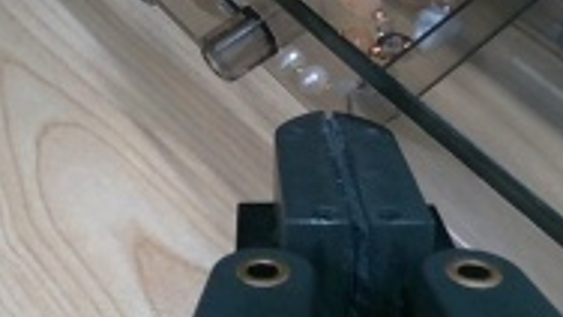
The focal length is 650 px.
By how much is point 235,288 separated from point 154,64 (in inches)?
4.38

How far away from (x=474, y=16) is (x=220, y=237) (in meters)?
0.09

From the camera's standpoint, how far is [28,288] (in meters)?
0.14

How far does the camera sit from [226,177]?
0.15 metres

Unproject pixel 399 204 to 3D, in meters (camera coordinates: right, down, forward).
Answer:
(0.015, 0.006, 0.082)

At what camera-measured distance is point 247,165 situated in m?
0.15

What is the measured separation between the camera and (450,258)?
0.247 ft

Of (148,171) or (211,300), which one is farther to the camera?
(148,171)

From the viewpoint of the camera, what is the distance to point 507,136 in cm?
15.3

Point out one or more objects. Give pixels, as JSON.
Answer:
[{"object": "clear two-post handle", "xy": [199, 4]}]

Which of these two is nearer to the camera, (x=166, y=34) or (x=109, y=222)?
(x=109, y=222)

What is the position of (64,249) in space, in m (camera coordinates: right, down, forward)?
(-0.049, 0.020, 0.146)

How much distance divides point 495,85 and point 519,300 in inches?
4.04

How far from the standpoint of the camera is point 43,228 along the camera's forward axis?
5.85 inches

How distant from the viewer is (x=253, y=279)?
7.3 cm

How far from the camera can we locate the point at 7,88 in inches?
6.70

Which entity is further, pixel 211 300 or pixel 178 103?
pixel 178 103

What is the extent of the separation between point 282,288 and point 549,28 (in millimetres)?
129
